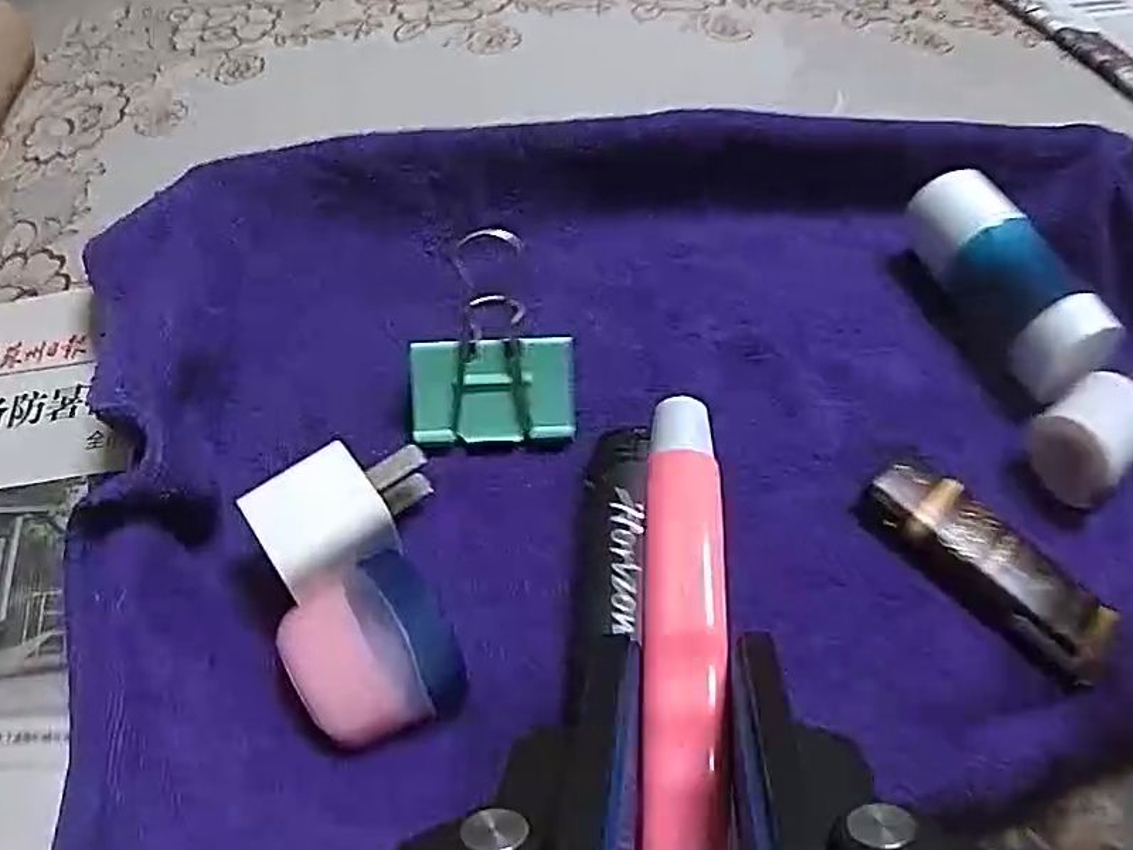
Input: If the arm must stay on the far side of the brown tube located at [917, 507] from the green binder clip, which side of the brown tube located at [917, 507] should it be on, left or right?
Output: right
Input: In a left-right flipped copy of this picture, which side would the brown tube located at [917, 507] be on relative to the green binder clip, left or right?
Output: left
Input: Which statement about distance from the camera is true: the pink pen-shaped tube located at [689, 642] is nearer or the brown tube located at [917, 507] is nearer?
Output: the pink pen-shaped tube is nearer
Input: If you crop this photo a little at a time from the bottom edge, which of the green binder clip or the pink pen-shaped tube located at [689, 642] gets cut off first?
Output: the pink pen-shaped tube
